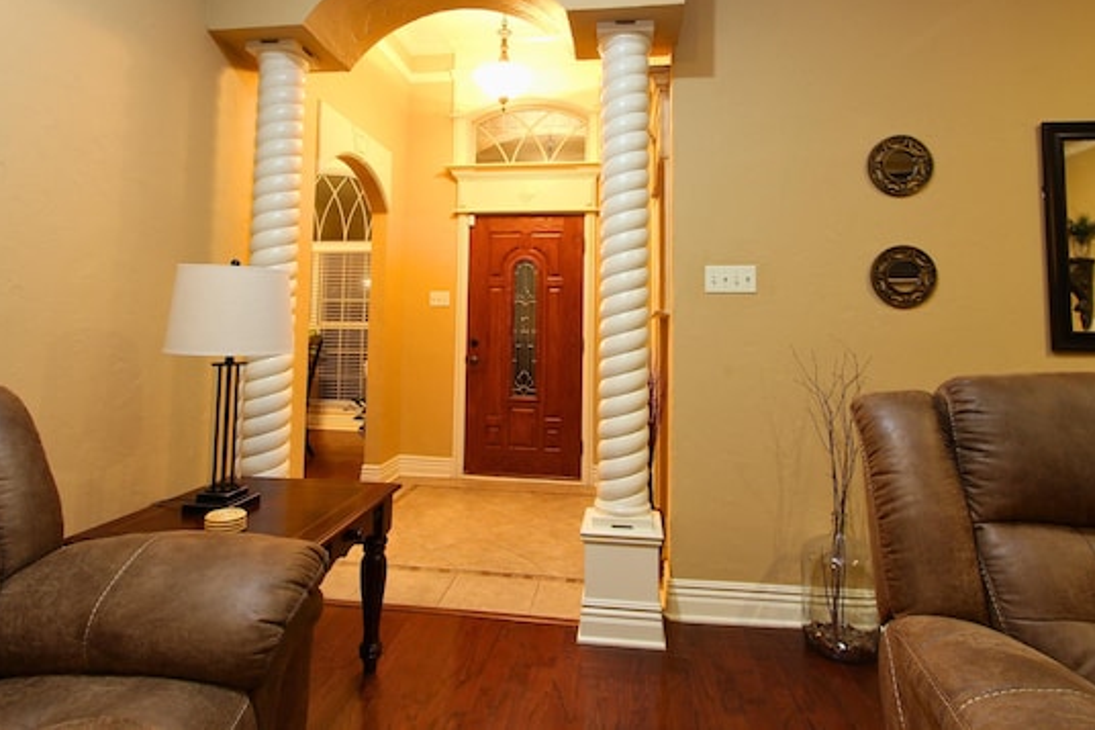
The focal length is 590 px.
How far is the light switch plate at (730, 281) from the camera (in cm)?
245.7
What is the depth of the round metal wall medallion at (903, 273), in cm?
239.1
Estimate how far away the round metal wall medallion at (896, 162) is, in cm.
240.4
